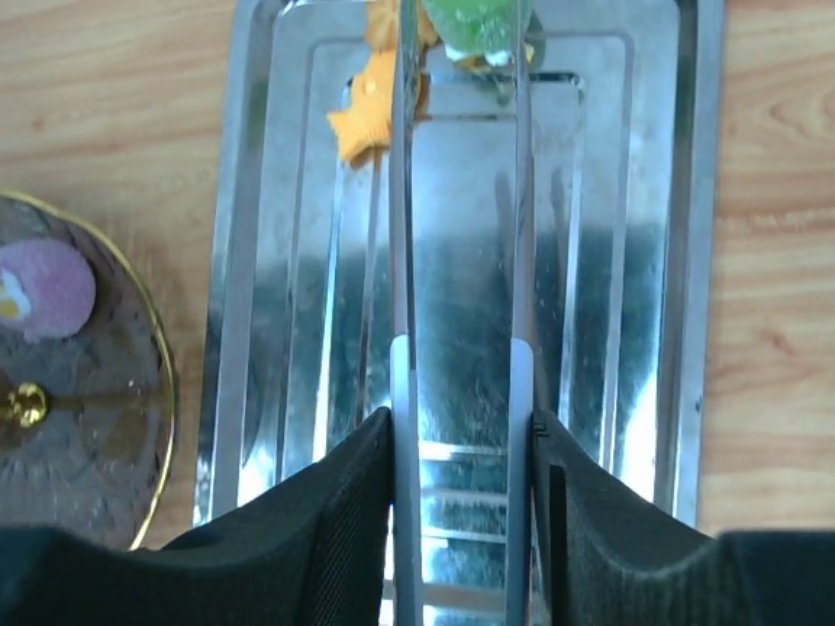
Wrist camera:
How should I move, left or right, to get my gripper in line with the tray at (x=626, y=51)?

right

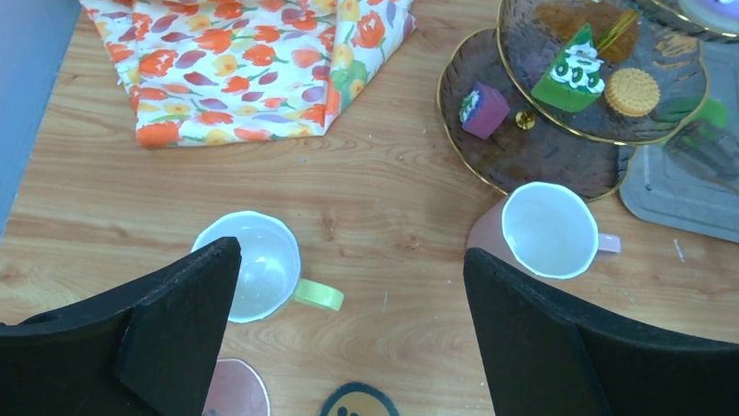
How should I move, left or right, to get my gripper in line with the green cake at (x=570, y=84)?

right

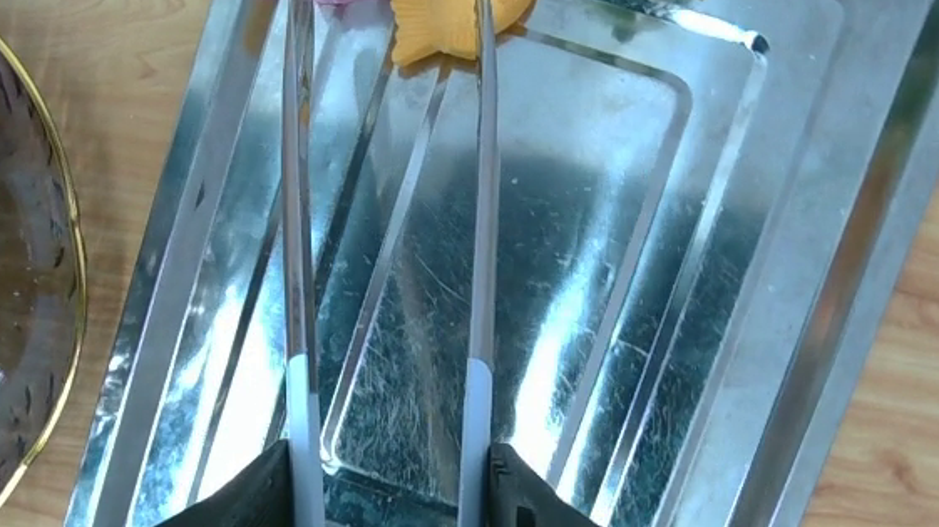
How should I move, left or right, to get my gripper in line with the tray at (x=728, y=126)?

right

